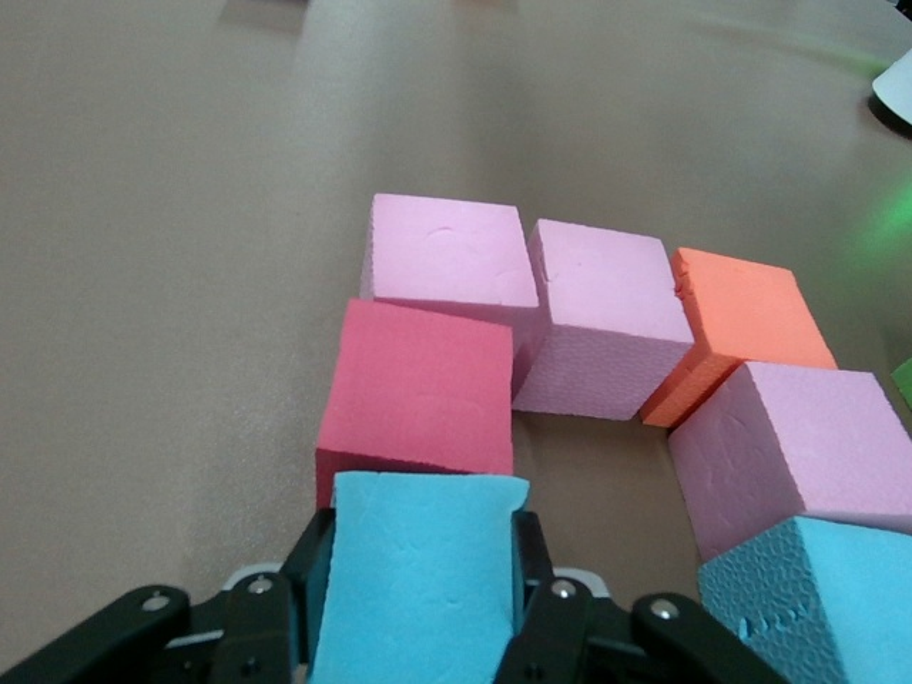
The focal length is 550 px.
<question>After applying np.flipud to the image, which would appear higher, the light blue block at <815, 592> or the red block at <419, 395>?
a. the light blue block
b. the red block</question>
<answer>a.</answer>
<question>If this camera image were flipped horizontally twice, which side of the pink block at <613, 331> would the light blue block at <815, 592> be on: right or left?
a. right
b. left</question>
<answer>a.</answer>
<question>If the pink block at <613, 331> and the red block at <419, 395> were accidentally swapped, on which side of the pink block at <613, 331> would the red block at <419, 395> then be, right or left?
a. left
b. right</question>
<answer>b.</answer>
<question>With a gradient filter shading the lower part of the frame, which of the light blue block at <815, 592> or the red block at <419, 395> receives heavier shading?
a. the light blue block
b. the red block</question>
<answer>a.</answer>
